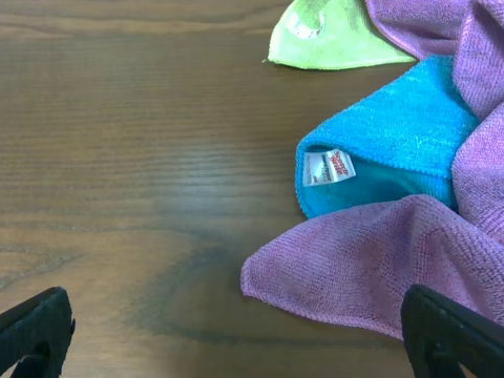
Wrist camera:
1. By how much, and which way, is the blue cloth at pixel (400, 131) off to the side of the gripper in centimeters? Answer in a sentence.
My estimate is 10.0 centimetres to the right.
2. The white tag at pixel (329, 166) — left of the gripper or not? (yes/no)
No.
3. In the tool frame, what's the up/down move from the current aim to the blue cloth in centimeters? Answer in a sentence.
Go 1.8 centimetres up.
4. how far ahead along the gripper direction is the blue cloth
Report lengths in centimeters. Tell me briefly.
Approx. 12.5 centimetres.
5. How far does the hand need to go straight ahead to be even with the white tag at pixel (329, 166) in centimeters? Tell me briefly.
Roughly 11.7 centimetres ahead of the tips.
